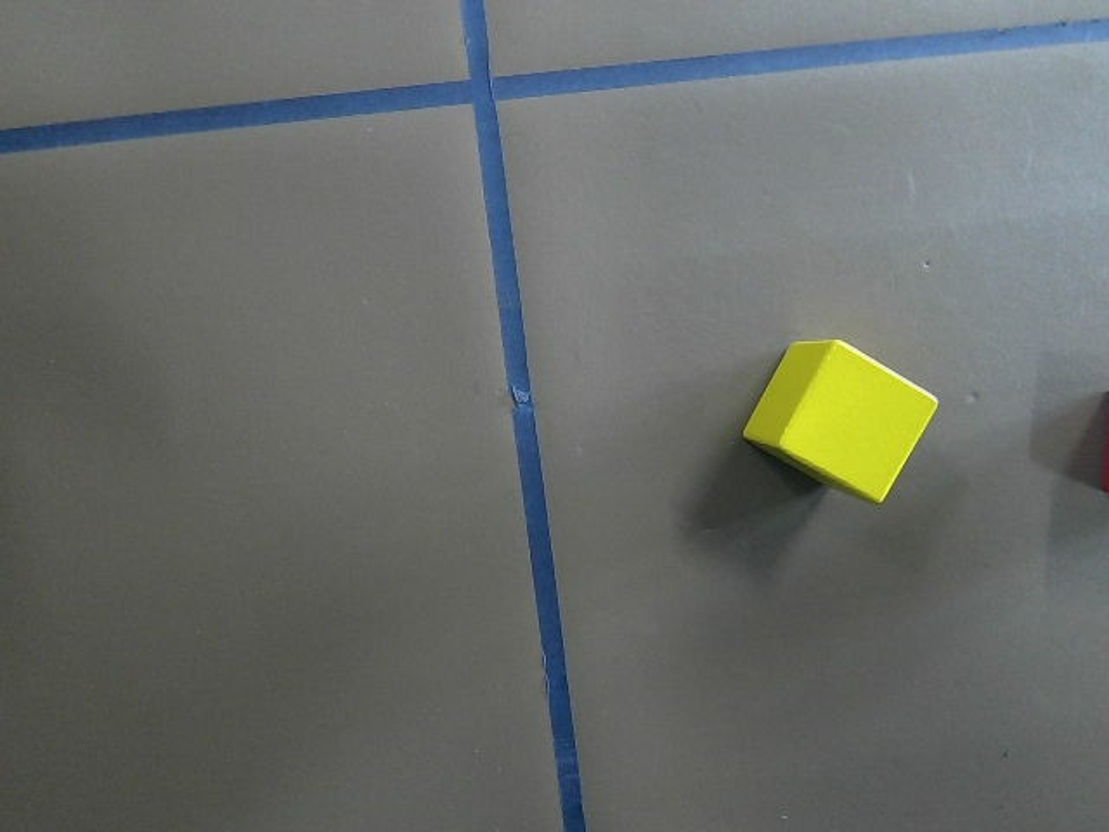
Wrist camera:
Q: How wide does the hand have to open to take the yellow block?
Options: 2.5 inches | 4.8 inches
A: 2.5 inches
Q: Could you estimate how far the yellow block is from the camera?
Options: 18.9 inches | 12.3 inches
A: 12.3 inches
